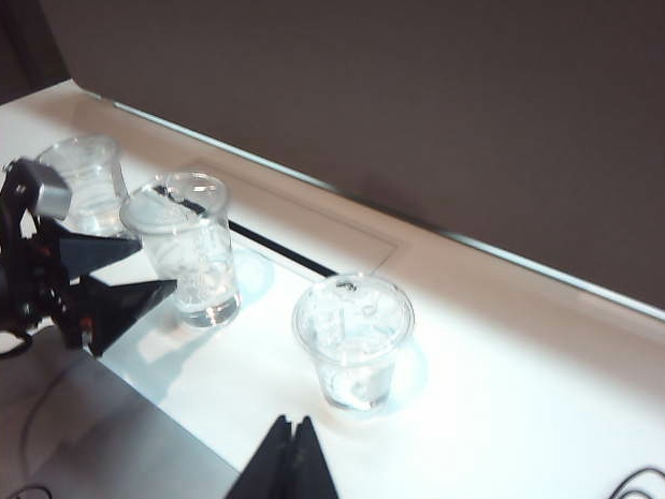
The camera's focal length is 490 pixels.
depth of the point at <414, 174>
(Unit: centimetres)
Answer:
About 56.7 centimetres
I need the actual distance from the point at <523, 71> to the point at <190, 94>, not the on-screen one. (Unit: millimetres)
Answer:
About 521 millimetres
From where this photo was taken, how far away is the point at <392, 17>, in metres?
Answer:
About 0.463 metres
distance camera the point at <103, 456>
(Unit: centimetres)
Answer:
About 39.5 centimetres
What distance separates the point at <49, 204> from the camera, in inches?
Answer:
About 13.7 inches
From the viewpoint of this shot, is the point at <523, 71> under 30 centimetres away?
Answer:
No
